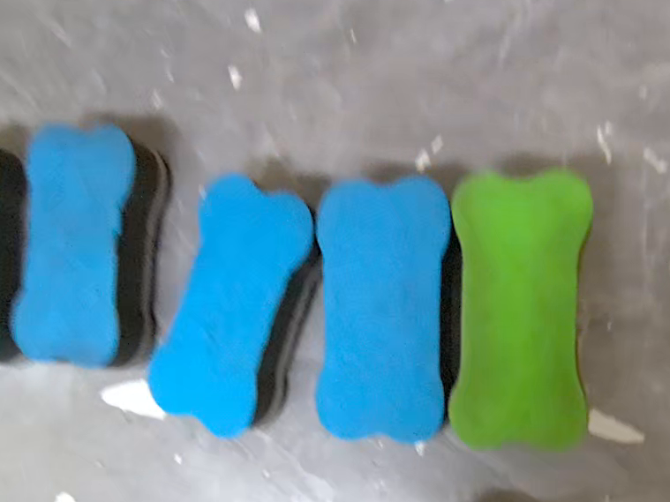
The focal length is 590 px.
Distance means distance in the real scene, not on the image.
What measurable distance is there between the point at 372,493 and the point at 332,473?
0.015 meters

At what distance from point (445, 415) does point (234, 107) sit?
12.0cm

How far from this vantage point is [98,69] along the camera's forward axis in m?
0.234

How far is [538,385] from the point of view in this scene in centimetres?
15.2

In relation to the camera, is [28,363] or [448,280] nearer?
[448,280]

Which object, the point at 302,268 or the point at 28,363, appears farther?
the point at 28,363

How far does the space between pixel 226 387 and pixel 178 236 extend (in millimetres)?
58

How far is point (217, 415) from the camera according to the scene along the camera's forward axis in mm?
182

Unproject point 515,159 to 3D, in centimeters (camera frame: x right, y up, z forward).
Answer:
(5.6, 2.5, 18.4)

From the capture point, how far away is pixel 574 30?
18.4 cm

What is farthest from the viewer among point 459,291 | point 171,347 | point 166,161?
point 166,161

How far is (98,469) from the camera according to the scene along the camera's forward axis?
0.213 m

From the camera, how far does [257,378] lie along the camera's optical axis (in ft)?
0.589

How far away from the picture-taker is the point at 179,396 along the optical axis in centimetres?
18.6

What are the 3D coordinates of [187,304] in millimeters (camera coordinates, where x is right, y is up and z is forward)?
(-44, -16, 189)

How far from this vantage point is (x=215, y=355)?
0.603 feet

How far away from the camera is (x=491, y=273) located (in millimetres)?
160

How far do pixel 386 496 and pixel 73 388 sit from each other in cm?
11.9

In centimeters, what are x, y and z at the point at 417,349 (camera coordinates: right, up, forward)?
(2.4, -2.6, 16.6)

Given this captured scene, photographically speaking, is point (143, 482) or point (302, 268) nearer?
point (302, 268)

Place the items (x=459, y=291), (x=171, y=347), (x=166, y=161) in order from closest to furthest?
(x=459, y=291)
(x=171, y=347)
(x=166, y=161)

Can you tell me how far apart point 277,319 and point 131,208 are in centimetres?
6.0

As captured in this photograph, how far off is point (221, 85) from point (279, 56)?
22 mm
